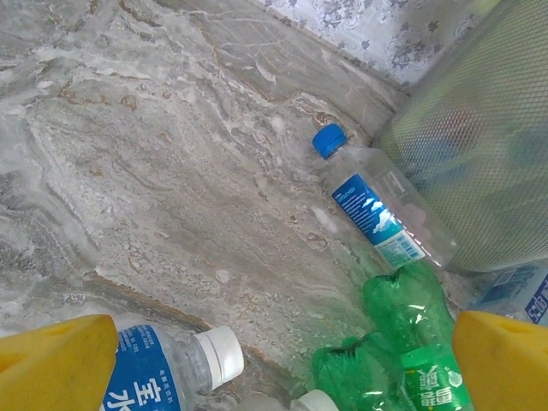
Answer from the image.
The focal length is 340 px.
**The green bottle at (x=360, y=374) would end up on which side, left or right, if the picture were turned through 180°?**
left

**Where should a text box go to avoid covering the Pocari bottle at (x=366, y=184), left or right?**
left

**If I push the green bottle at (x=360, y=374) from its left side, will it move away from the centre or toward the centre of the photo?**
away from the centre

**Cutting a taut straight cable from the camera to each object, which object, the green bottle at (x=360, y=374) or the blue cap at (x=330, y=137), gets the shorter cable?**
the green bottle

